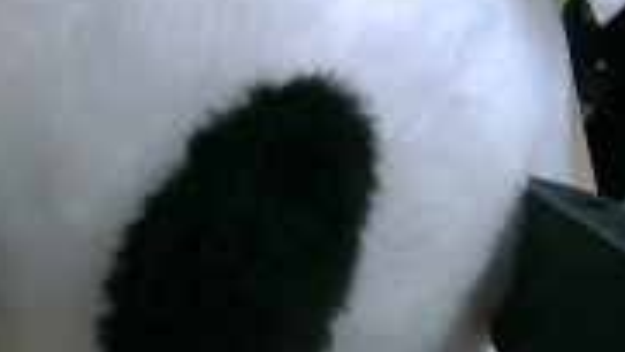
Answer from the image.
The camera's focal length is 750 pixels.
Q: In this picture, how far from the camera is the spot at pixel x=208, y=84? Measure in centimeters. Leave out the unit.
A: 8.3
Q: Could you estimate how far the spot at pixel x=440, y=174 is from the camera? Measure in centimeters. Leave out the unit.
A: 9.2
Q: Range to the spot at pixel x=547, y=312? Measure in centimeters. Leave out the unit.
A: 9.3
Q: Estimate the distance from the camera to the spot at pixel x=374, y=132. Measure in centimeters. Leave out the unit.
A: 8.8
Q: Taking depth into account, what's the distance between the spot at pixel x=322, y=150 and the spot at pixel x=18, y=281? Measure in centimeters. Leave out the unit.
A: 3.9
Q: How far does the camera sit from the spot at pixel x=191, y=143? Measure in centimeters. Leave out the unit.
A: 8.3
